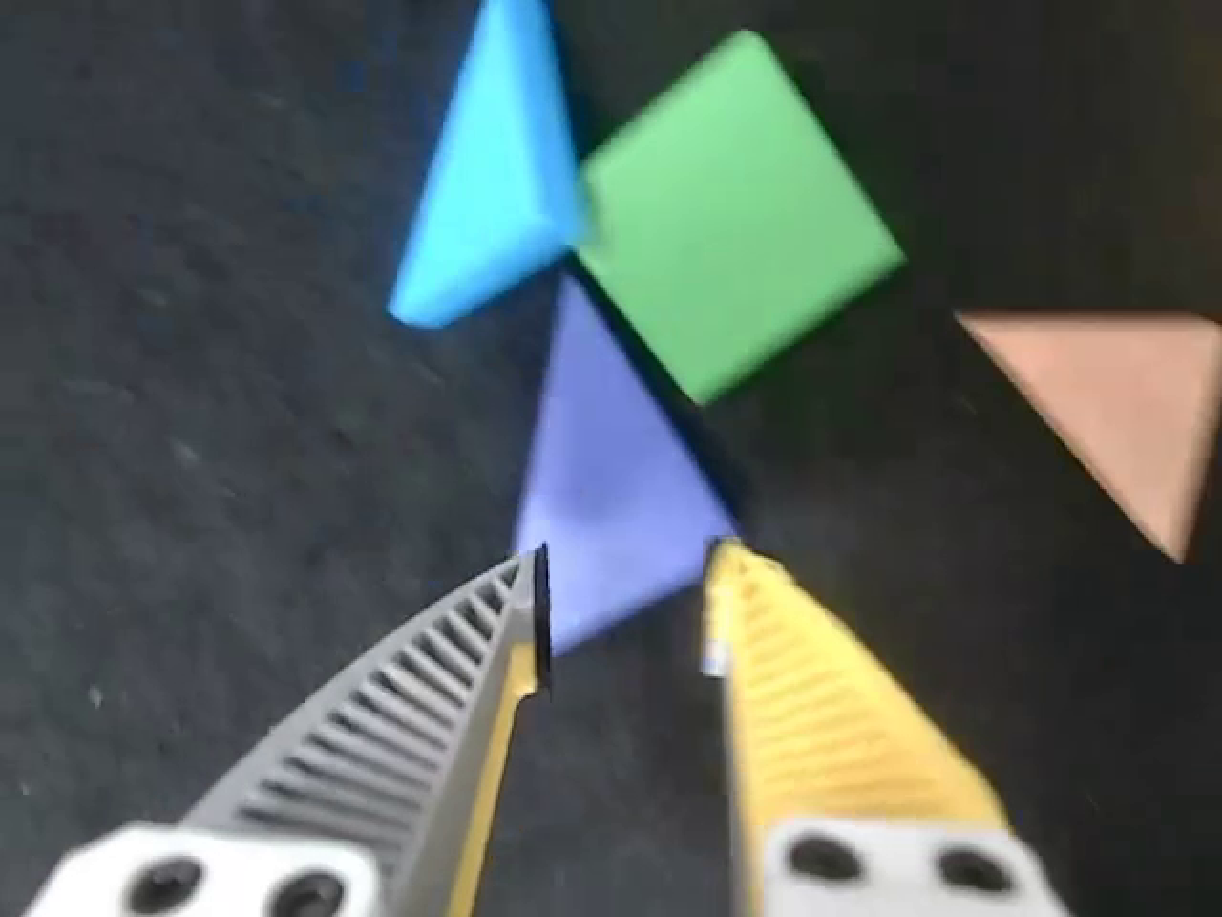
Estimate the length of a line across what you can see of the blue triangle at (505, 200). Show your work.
Real span ≈ 3.8 cm
Opposite edges: (471, 309), (555, 43)
Apparent span = √((555 − 471)² + (309 − 43)²) = 279 px
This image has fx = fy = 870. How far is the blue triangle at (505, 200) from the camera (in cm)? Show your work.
Depth = focal length × real span / apparent span = 870 × 3.8 / 279 = 11.8 cm
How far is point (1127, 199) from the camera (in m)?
0.126
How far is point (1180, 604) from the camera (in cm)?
14.7
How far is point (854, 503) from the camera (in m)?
0.143
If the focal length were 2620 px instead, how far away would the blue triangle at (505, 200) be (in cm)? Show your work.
Depth = focal length × real span / apparent span = 2620 × 3.8 / 279 = 35.7 cm
